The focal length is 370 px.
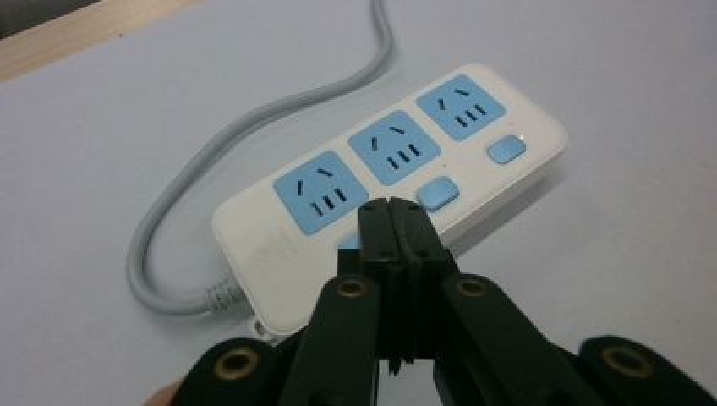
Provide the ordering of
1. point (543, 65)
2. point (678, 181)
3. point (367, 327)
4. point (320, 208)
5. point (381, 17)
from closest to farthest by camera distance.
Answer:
point (367, 327) < point (320, 208) < point (678, 181) < point (543, 65) < point (381, 17)

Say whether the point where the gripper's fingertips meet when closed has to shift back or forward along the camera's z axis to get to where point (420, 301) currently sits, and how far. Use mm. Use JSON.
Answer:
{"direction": "back", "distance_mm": 36}

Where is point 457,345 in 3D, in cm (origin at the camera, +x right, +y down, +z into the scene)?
(1.8, 2.5, 6.5)

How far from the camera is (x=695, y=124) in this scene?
212 millimetres

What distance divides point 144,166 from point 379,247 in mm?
192

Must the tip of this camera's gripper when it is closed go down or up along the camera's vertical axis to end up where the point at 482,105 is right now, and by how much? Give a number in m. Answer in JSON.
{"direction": "up", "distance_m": 0.057}

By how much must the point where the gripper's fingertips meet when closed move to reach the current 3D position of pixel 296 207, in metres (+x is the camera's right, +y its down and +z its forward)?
(-0.037, -0.006, 0.053)

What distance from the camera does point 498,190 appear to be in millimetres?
165

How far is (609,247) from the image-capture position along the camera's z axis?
18.0cm

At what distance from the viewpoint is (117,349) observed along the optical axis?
0.17m

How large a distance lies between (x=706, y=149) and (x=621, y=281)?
10.2 centimetres

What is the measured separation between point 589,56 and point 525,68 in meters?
0.04

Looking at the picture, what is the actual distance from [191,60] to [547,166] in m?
0.24

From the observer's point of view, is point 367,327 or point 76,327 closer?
point 367,327

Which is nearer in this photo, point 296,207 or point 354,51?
point 296,207

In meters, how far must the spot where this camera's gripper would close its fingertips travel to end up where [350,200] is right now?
0.06

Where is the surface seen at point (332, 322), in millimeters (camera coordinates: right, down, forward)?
(-4, 20, 62)

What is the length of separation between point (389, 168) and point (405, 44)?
5.07 inches

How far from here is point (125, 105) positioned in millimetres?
245

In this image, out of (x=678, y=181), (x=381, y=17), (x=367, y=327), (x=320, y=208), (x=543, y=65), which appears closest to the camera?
(x=367, y=327)

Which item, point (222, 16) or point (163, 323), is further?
point (222, 16)

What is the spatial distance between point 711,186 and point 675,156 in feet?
0.07

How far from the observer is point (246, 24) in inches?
10.95

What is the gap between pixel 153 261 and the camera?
0.19 meters

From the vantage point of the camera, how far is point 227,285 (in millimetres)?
161

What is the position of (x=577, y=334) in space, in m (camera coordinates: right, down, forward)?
(0.098, 0.058, 0.163)

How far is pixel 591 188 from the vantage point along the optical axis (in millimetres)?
195
